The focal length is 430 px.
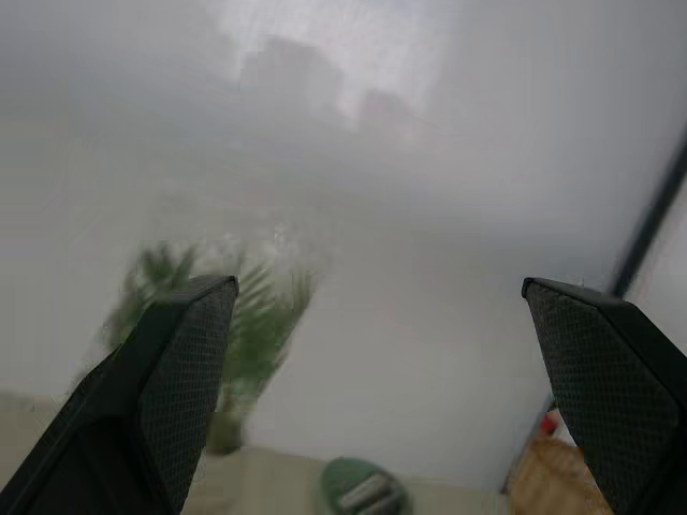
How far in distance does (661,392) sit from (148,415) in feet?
0.246

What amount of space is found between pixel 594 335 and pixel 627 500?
0.027m

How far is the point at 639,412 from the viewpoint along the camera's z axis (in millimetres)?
66

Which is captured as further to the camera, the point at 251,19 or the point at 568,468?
the point at 568,468

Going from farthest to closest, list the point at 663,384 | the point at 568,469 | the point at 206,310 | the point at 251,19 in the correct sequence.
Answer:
the point at 568,469 → the point at 251,19 → the point at 206,310 → the point at 663,384

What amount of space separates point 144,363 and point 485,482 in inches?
34.04

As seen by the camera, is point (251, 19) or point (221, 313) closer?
point (221, 313)

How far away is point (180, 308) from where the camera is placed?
0.075 metres

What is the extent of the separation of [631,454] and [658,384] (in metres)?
0.014

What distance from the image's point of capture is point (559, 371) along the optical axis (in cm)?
9.1

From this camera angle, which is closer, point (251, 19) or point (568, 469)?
point (251, 19)

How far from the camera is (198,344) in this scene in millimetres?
79

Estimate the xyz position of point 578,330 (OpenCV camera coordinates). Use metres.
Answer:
(0.047, 0.014, 0.083)

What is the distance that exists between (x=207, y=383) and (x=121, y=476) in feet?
0.085

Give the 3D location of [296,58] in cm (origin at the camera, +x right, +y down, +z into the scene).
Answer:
(-5.4, -24.3, 51.2)

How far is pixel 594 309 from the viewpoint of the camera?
7.8 centimetres

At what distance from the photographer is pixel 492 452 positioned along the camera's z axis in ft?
2.489

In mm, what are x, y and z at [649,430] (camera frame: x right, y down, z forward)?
(47, 26, 64)

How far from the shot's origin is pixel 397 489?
23.01 inches

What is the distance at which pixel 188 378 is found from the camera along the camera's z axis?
75mm

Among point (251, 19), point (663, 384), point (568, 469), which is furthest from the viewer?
point (568, 469)

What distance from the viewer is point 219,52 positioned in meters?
0.499

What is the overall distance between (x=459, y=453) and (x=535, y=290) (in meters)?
0.746
